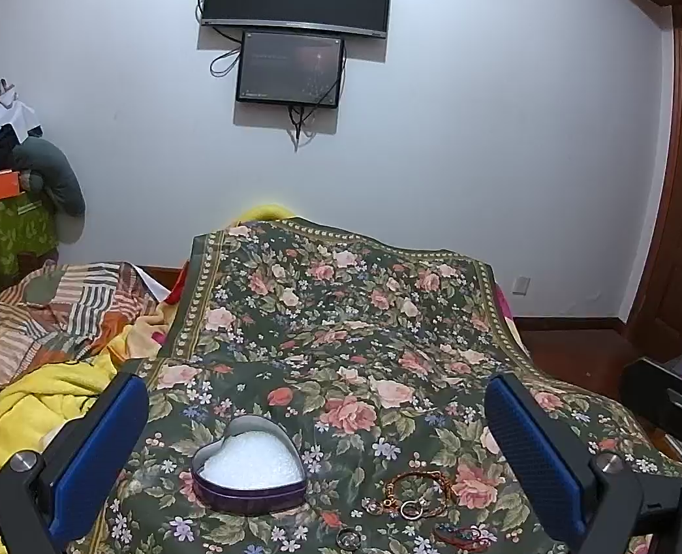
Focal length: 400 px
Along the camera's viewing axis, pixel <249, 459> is 32 centimeters out.
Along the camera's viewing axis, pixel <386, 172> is 160 centimeters out.
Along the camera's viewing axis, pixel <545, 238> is 179 centimeters out.
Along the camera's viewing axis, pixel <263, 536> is 27 centimeters out.
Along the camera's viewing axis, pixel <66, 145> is 137 centimeters out.
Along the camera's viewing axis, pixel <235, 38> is 133 centimeters out.
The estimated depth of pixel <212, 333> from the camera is 63 centimeters.
